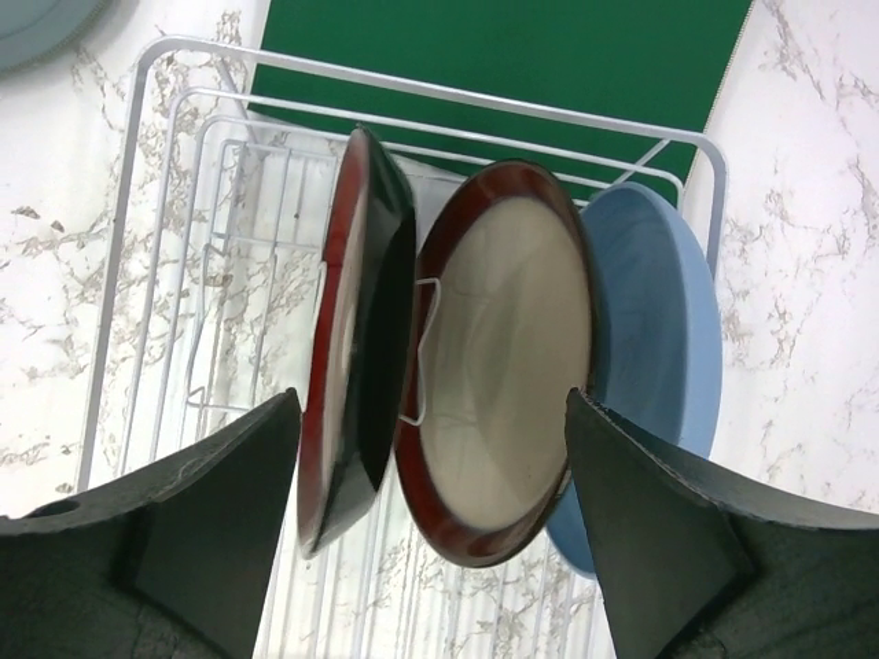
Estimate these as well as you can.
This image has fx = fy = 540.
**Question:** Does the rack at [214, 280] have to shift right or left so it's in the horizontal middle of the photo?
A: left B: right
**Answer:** B

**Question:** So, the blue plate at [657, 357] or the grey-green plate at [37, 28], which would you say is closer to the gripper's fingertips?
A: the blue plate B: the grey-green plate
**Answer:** A

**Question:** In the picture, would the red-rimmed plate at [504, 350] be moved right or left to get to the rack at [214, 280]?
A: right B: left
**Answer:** B

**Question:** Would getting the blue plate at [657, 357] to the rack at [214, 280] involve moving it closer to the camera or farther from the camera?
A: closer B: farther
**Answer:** B

